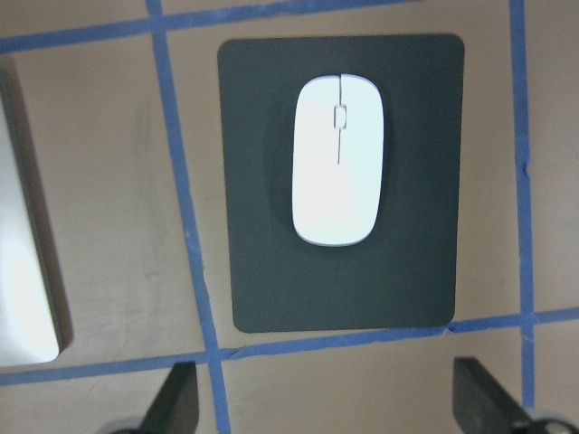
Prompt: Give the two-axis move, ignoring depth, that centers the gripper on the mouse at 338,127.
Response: right: 2 cm, then up: 11 cm

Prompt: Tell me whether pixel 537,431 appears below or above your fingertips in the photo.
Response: below

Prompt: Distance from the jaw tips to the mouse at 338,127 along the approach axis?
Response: ~12 cm

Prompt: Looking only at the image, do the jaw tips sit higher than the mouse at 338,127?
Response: no

